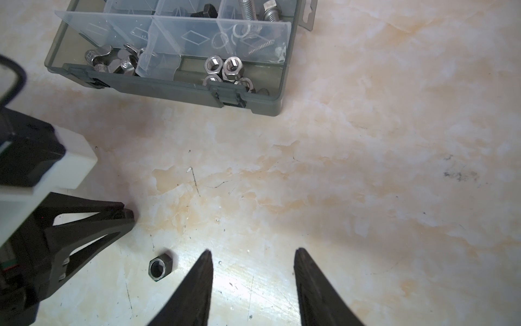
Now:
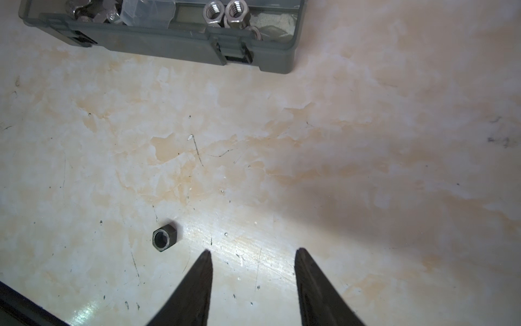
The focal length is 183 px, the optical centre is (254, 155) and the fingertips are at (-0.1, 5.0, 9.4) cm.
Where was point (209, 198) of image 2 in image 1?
[205, 227]
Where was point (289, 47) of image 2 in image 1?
[275, 98]
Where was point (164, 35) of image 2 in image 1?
[171, 85]
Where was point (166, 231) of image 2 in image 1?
[163, 260]
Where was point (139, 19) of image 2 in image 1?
[150, 69]
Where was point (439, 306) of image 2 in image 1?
out of view
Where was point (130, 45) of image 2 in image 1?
[140, 89]
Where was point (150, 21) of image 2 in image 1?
[158, 70]
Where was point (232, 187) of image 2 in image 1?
[226, 216]
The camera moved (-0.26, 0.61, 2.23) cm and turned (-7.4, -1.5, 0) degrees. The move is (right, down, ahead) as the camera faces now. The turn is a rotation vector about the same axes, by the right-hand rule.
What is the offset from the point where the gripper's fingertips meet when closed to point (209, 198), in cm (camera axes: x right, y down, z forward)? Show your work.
In image 1: (205, 227)
Lens distortion: small
Corrected for the turn = (205, 227) rotated by (7.4, 1.5, 0) degrees = (212, 201)
Disparity in x = 212 - 209 = 3 px, too small to triangulate
Depth by eye ≈ 18.8 cm
Right of the camera ≈ -4.6 cm
Down from the camera ≈ 4.2 cm
From the fingertips = (right, down, depth) - fingertips = (-4.6, 4.2, 18.8) - (-0.1, 5.0, 9.4) = (-4.5, -0.8, 9.4) cm
Between the fingers? no
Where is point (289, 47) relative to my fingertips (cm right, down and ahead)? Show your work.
In image 1: (275, 98)
Lens distortion: small, but non-square pixels can throw off triangulation
Depth by eye ≈ 13.4 cm
Right of the camera ≈ 2.6 cm
Down from the camera ≈ -7.4 cm
From the fingertips = (right, down, depth) - fingertips = (2.6, -7.4, 13.4) - (-0.1, 5.0, 9.4) = (2.7, -12.4, 4.0) cm
Between the fingers? no
